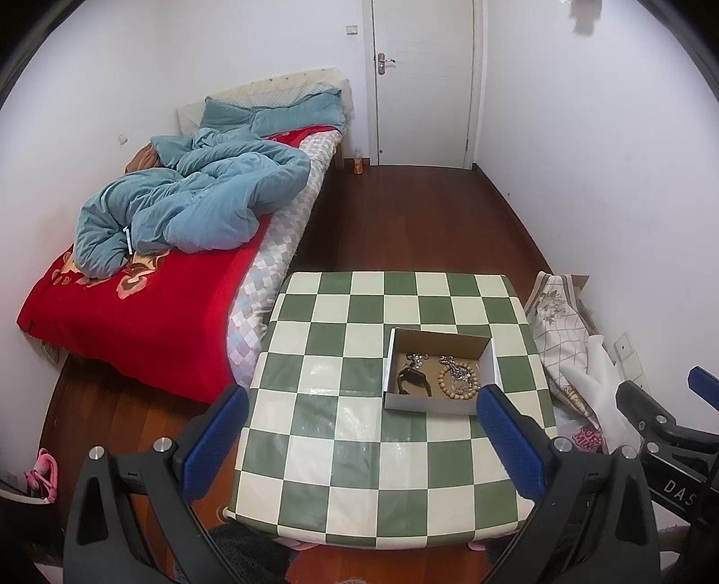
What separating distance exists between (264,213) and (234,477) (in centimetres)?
72.6

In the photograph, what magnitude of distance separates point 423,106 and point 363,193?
0.976m

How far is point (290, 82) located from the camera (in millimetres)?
1617

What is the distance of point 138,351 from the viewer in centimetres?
58.5

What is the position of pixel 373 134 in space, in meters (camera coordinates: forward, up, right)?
(2.043, 1.465, 0.102)

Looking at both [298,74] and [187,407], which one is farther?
[298,74]

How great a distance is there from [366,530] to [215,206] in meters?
0.760

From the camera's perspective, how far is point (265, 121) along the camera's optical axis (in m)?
1.690

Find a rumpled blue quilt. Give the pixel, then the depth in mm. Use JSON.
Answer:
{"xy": [193, 202], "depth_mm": 654}

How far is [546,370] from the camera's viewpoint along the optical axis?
2.449 ft

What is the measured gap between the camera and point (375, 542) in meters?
0.296

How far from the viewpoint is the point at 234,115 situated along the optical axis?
1.734 m

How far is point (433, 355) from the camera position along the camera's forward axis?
19.99 inches

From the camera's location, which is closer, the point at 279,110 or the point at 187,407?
the point at 187,407

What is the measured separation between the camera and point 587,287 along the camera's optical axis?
88.7 cm

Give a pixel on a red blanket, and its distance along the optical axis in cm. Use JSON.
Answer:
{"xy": [135, 310], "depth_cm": 55.4}

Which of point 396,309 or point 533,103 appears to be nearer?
point 396,309

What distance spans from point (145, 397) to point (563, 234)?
2.074 meters

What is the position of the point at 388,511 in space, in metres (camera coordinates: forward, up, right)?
(0.330, -0.313, 0.040)
